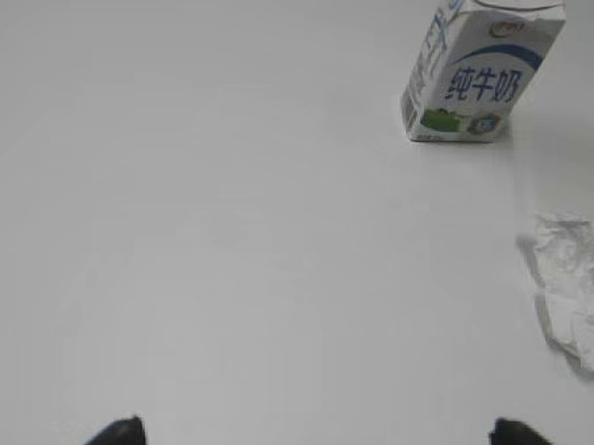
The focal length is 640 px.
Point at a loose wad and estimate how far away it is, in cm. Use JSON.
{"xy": [572, 287], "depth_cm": 39.6}
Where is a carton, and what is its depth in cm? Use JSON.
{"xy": [481, 74], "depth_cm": 40.6}
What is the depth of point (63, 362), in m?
0.343
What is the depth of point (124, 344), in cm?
35.3
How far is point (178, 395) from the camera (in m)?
0.344
